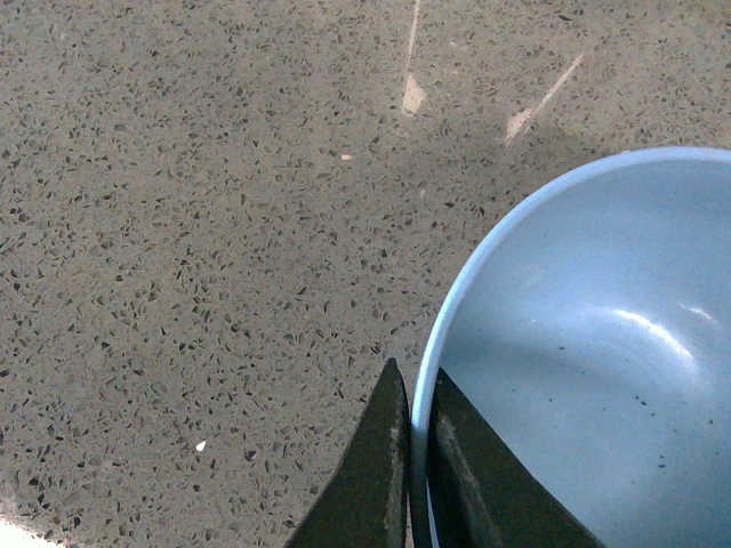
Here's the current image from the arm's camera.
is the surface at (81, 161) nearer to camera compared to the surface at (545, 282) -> no
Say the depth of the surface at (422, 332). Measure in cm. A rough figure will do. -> Looks like 15 cm.
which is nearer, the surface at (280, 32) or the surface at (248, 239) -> That would be the surface at (248, 239).
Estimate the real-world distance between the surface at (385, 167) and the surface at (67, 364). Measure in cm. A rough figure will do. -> approx 12 cm
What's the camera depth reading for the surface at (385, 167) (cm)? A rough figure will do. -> Looks like 17 cm.
